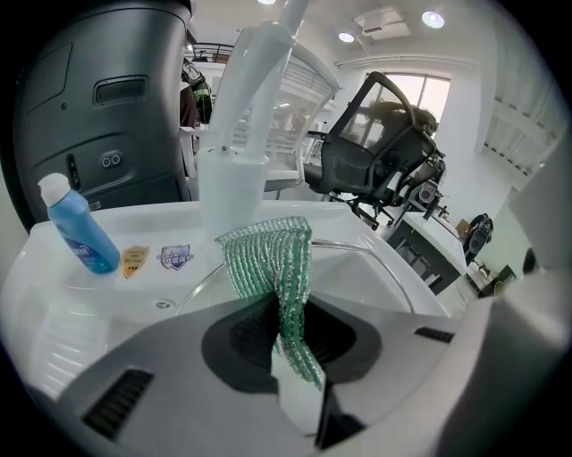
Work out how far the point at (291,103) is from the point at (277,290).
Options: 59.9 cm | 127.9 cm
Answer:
59.9 cm
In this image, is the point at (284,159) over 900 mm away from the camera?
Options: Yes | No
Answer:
No
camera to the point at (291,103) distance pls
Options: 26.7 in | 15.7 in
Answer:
15.7 in
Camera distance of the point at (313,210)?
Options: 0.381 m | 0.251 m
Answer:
0.251 m
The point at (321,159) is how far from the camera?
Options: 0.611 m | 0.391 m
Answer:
0.611 m
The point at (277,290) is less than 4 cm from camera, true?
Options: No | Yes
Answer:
No
